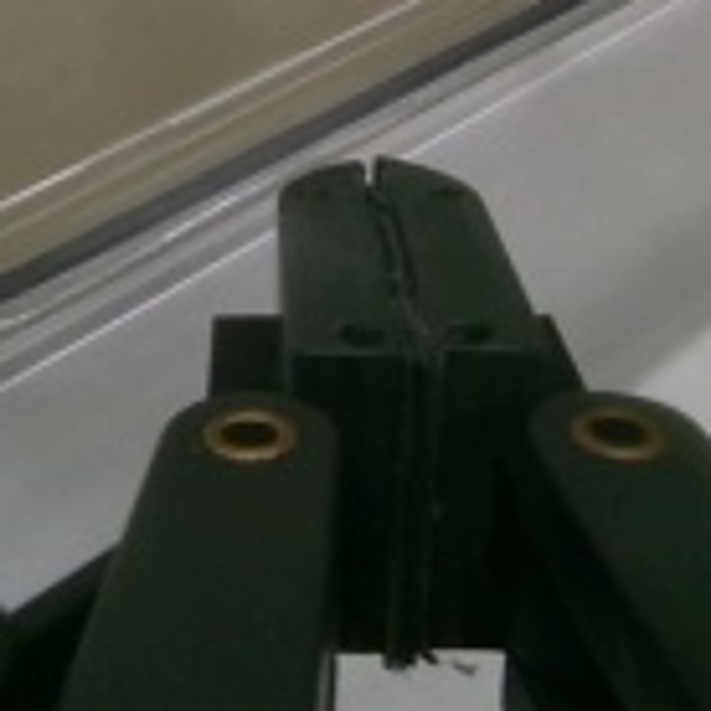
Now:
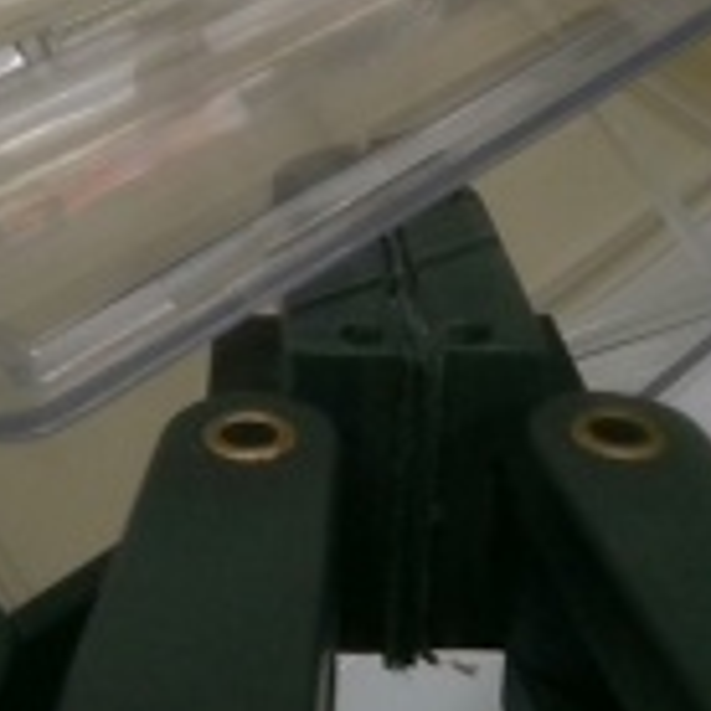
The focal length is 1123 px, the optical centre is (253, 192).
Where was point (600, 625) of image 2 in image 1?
on the gripper
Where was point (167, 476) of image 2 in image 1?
on the gripper
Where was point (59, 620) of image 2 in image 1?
on the gripper
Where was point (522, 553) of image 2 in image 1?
on the gripper
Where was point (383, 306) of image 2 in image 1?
on the gripper
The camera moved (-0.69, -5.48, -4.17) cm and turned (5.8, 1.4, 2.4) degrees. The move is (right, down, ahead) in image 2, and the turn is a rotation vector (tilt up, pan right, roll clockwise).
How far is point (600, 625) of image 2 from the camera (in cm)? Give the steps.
Same point in image 1: it moves with the camera, so can't triangulate
Depth by eye ≈ 6.2 cm
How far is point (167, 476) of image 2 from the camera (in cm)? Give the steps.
Same point in image 1: it moves with the camera, so can't triangulate
Depth by eye ≈ 7.0 cm
